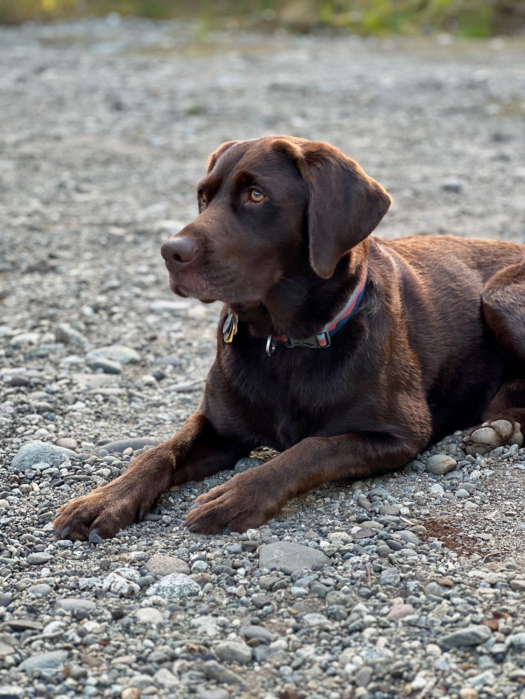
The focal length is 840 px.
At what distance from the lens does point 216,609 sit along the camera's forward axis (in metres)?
2.88

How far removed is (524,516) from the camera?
3.42 metres

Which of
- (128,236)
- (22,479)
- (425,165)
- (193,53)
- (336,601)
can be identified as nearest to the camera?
(336,601)

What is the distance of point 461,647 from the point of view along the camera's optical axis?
259cm

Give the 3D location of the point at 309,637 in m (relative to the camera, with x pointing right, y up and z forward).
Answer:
(0.15, -0.93, 2.70)

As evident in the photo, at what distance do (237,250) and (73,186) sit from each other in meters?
5.64

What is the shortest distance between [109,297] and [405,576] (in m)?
3.89

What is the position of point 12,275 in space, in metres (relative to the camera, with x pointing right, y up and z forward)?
(-1.99, 0.59, 6.66)

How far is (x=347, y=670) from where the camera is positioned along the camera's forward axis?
8.33 ft

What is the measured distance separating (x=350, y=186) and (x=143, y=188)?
218 inches

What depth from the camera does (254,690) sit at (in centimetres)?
248

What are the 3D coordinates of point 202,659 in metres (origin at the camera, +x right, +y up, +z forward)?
(-0.19, -0.96, 2.60)

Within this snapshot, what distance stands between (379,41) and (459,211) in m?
11.9

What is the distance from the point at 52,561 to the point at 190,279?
4.18ft

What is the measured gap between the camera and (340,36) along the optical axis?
1977 centimetres

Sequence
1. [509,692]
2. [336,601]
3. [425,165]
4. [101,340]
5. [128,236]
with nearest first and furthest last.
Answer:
[509,692] → [336,601] → [101,340] → [128,236] → [425,165]

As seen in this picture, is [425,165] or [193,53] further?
[193,53]

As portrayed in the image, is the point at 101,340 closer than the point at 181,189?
Yes

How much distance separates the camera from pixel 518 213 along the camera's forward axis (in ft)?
25.8

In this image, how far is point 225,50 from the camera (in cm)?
1747

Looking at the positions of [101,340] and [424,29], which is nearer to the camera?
[101,340]

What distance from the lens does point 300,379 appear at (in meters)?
3.82

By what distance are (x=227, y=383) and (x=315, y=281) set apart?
0.68m
